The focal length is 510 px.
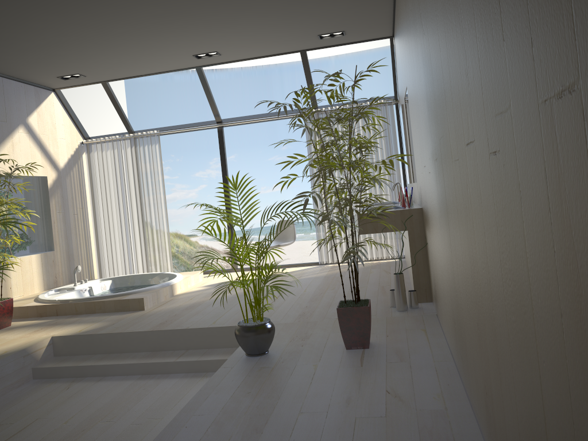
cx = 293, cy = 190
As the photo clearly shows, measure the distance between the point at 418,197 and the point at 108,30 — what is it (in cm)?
335

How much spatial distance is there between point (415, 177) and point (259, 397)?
2819 mm

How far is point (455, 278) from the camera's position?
2.33 metres

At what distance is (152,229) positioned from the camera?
23.7 feet

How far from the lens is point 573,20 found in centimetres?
66

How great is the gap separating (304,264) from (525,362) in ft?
19.3

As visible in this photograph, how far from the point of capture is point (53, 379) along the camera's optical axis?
4.01m

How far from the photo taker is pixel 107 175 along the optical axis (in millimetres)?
7399

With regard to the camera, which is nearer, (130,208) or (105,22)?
(105,22)

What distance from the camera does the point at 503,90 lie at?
1061mm

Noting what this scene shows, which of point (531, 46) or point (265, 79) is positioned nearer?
point (531, 46)

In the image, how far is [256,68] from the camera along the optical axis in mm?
17429

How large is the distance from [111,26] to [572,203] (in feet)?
16.0

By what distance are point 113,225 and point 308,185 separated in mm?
10478

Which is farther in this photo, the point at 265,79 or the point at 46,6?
the point at 265,79

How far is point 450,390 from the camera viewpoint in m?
2.37

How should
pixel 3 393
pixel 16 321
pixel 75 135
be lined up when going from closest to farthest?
pixel 3 393 → pixel 16 321 → pixel 75 135

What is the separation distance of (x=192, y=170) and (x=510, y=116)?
53.7 feet

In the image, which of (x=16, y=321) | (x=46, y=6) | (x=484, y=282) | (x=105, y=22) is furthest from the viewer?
(x=16, y=321)

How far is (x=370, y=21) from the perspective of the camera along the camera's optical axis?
5.46m

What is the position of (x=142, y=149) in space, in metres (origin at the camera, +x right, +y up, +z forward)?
(-2.17, 0.59, 7.29)

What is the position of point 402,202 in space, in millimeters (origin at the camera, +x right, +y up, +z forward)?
(933, -107, 4381)

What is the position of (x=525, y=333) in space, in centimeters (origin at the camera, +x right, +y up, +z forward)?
(50, -31, 110)
